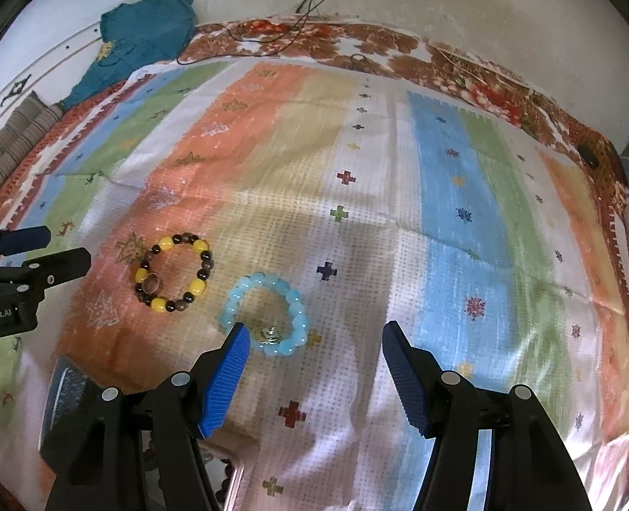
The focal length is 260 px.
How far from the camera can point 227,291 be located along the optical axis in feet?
0.671

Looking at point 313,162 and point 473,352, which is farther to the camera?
point 313,162

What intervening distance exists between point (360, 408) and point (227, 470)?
10.6 centimetres

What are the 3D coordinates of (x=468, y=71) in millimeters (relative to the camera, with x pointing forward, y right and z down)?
(492, 418, -512)

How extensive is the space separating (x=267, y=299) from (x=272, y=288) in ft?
0.033

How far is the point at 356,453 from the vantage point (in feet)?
0.466

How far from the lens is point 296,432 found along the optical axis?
14.9 centimetres

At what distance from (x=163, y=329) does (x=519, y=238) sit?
0.401 m

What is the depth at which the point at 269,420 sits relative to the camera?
155 mm

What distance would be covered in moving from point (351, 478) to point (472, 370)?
0.132 m

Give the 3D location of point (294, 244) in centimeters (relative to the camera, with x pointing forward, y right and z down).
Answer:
(22.7, -1.7, -1.0)

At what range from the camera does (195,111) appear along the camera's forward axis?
34.0 cm

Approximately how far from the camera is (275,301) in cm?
20.1

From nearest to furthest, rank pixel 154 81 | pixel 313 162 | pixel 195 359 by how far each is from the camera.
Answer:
pixel 195 359 → pixel 313 162 → pixel 154 81

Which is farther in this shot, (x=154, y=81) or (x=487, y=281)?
(x=154, y=81)

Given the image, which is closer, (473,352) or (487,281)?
(473,352)

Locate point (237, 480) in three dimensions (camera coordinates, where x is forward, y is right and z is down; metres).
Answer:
(0.120, -0.053, 0.149)

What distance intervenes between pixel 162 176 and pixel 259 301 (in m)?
0.204

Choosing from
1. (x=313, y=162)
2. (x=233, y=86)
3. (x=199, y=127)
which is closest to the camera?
(x=313, y=162)

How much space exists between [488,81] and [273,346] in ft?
2.661

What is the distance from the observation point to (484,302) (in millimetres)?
206

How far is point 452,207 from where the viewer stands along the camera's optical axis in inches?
10.53

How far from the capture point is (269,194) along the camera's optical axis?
25.3cm
